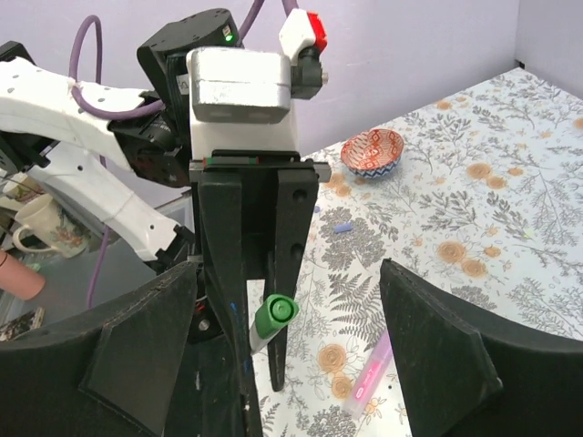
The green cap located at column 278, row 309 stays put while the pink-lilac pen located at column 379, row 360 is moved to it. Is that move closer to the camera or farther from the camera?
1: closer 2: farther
1
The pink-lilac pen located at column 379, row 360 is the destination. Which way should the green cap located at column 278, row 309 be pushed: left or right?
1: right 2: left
1
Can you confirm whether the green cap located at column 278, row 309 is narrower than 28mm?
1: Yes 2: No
1
